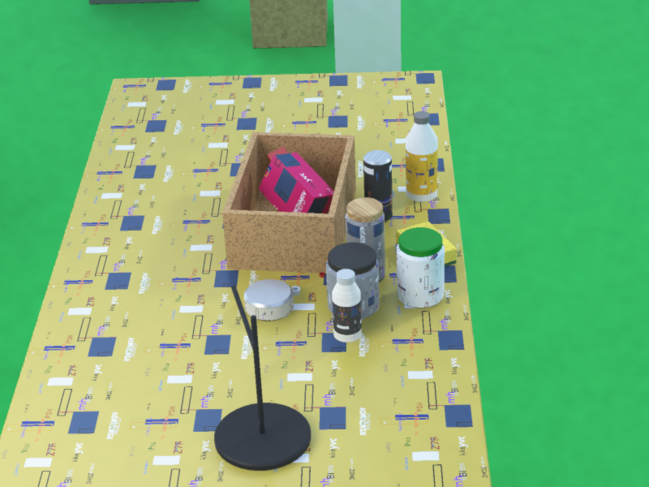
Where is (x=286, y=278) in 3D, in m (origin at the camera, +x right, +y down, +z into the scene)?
(-0.068, 0.063, 2.533)

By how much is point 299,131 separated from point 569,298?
1.294 meters

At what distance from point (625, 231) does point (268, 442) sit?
2.366 m

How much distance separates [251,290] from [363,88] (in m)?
0.859

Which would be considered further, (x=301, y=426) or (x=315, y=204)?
(x=315, y=204)

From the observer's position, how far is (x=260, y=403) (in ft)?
6.974

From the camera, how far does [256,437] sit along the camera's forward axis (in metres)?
2.153

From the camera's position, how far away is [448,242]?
255.4cm

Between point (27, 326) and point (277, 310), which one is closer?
point (277, 310)

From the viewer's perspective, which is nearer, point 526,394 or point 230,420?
point 230,420

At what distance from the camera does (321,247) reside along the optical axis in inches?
98.96

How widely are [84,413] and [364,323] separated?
1.640 feet

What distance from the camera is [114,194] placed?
9.201 ft

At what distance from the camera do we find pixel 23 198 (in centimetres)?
455.4

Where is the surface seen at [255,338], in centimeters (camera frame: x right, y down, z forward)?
(-10.0, 13.9, 205.9)

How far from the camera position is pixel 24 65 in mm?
5390

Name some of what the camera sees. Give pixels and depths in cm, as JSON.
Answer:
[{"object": "box", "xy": [295, 186], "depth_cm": 258.3}, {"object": "bottle", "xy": [346, 308], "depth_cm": 233.0}]

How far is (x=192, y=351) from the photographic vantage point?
2.364 meters
